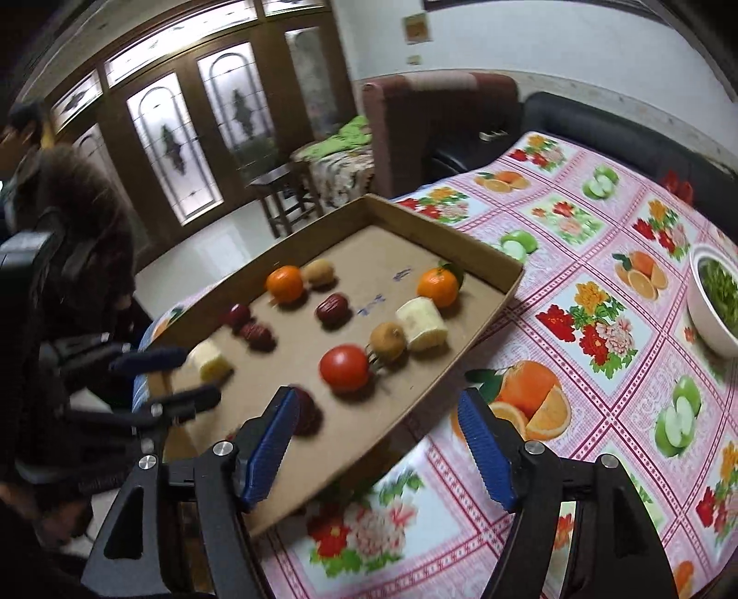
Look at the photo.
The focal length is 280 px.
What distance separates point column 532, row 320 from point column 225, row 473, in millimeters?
~236 mm
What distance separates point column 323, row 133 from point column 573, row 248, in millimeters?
~3280 mm
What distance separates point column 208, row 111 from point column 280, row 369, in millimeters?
~2967 mm
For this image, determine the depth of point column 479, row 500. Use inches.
The depth is 5.4 in.
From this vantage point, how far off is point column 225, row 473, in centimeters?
About 6.5 cm from the camera.
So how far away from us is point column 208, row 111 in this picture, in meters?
Its depth is about 1.799 m.
